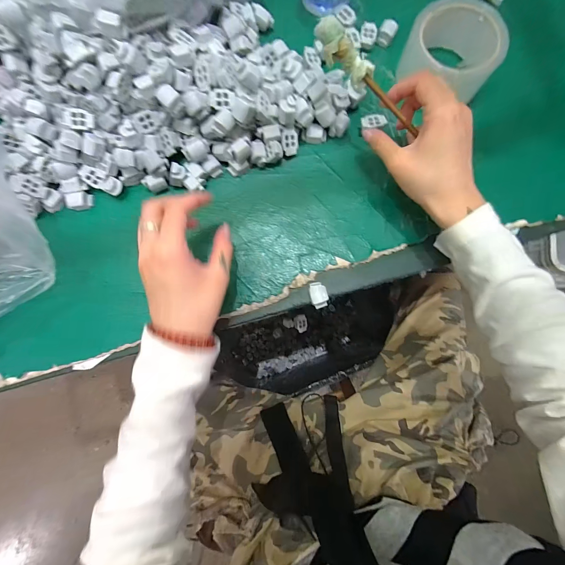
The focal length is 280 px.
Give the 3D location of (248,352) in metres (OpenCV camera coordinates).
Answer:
(-0.126, 0.258, 1.045)

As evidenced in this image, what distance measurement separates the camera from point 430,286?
0.54 metres

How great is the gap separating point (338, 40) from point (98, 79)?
228 mm

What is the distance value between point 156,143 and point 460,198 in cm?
30.3

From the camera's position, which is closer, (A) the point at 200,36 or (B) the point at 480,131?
(A) the point at 200,36

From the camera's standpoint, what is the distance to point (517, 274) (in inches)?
9.70

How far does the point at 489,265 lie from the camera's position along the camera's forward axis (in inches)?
9.63

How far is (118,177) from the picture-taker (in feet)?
1.02

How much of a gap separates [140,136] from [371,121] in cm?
24.9

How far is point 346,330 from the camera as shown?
1055 millimetres

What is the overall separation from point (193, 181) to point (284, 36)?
0.799 ft

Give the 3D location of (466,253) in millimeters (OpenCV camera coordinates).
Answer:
(165, -26, 254)

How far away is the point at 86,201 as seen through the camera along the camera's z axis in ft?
1.04

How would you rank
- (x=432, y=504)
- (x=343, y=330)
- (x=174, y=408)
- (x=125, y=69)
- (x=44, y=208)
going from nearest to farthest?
1. (x=174, y=408)
2. (x=125, y=69)
3. (x=44, y=208)
4. (x=432, y=504)
5. (x=343, y=330)

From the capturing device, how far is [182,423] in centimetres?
24.6

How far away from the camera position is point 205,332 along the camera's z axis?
23.5 centimetres

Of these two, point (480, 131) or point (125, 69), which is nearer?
point (125, 69)

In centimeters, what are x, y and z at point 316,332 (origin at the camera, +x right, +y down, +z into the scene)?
(12.7, 18.8, 106.8)

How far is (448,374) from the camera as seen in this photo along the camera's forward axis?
0.47m

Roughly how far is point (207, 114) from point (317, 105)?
115 millimetres

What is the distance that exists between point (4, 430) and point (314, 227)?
1.74m

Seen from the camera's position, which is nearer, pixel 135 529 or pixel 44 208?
pixel 135 529

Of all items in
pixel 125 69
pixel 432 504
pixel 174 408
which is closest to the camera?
pixel 174 408
